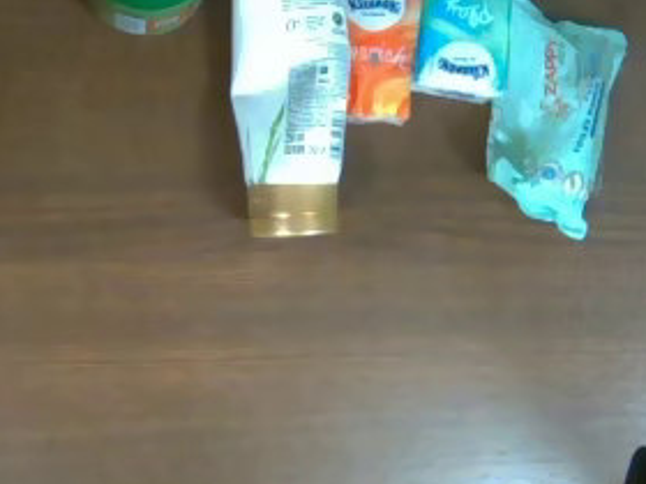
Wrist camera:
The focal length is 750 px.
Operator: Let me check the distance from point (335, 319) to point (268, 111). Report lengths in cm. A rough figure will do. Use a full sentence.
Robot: Point (335, 319) and point (268, 111) are 13 centimeters apart.
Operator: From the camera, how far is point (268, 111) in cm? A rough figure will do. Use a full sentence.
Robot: Along the camera's viewing axis, point (268, 111) is 38 centimeters out.
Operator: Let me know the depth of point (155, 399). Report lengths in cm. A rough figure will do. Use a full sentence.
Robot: Point (155, 399) appears at a camera distance of 41 centimeters.
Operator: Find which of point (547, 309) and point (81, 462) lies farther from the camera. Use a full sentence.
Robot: Between point (547, 309) and point (81, 462), the object deeper in the scene is point (547, 309).
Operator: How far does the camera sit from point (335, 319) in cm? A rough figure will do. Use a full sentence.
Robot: Along the camera's viewing axis, point (335, 319) is 44 centimeters out.
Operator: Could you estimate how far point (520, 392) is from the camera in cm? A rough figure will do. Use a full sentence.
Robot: From where the picture was taken, point (520, 392) is about 47 centimeters away.
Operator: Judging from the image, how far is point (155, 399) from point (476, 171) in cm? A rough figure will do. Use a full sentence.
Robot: The distance from point (155, 399) to point (476, 171) is 23 centimeters.
